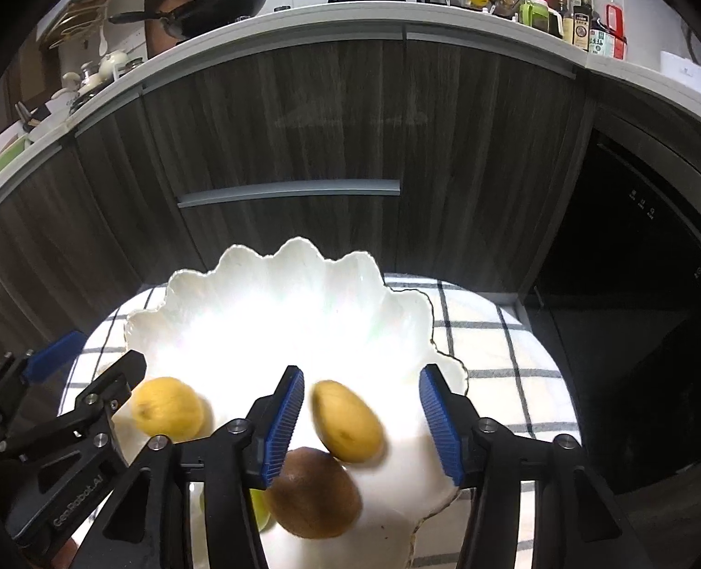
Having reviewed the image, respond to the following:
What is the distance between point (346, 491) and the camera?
0.438 feet

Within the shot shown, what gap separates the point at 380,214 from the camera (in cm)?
64.7

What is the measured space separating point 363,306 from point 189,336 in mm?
169

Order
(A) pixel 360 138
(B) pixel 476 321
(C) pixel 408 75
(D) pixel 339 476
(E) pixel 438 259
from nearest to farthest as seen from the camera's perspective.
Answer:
(D) pixel 339 476 < (B) pixel 476 321 < (C) pixel 408 75 < (A) pixel 360 138 < (E) pixel 438 259

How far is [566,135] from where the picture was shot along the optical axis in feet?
1.36

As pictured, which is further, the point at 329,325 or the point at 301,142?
the point at 301,142

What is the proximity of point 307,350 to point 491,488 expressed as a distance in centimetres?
21.4

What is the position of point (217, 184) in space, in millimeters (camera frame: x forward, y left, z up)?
(620, 332, 250)

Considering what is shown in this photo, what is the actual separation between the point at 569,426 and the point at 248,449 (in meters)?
0.26

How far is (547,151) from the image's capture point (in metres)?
0.46

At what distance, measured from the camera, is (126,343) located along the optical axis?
195mm

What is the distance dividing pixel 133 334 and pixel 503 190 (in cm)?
69.9

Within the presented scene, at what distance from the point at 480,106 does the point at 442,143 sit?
0.12 metres

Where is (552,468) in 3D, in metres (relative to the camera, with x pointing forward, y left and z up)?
(0.047, -0.052, -0.047)

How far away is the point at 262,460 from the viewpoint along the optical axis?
6.3cm

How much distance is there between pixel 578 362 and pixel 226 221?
36.66 inches

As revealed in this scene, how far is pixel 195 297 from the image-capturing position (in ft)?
0.80

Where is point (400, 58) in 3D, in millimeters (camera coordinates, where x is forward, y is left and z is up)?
(388, -85, 411)

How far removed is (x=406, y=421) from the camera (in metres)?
0.18

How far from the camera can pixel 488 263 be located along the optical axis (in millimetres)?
715

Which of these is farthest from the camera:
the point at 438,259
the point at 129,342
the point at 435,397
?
the point at 438,259

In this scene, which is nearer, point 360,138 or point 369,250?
point 360,138

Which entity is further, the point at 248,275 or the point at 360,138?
the point at 360,138
